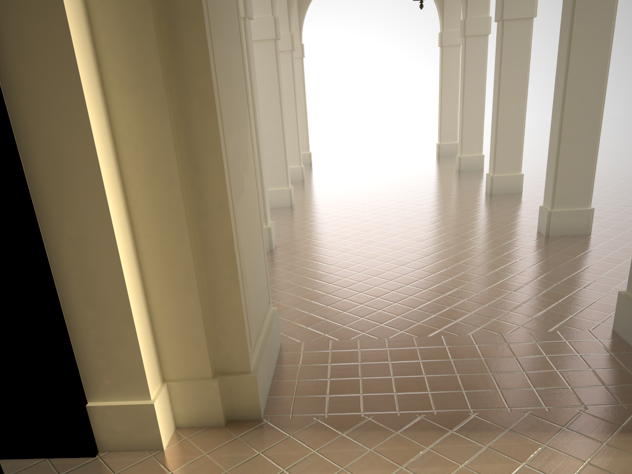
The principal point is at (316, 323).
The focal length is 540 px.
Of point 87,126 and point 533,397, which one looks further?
point 533,397

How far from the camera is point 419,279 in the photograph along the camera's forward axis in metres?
7.49

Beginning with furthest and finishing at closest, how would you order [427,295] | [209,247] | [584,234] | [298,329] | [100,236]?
1. [584,234]
2. [427,295]
3. [298,329]
4. [209,247]
5. [100,236]

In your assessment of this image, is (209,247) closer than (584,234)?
Yes

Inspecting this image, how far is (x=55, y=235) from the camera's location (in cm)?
363

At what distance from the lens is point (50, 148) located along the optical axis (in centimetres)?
340

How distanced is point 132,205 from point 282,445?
6.89ft

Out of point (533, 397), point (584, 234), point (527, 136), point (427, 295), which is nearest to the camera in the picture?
point (533, 397)

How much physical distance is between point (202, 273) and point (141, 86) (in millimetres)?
1334

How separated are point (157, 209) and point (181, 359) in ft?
3.92

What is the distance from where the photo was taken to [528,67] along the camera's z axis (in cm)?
1151

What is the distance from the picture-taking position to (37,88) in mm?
3267

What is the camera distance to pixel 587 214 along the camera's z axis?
8.85 meters

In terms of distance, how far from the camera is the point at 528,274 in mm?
7371

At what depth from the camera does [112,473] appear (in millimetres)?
4027

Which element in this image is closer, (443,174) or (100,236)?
(100,236)

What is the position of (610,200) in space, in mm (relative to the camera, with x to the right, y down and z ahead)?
(6064, -2517, 11121)

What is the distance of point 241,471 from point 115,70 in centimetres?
285

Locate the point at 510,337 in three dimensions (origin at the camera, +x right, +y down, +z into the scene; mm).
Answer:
(2032, 153, 5639)

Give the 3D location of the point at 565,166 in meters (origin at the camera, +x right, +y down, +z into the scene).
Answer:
(3.96, -2.50, 8.60)

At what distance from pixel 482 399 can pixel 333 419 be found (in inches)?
50.9

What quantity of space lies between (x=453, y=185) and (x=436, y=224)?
13.9 feet

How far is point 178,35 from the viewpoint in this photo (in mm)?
3471
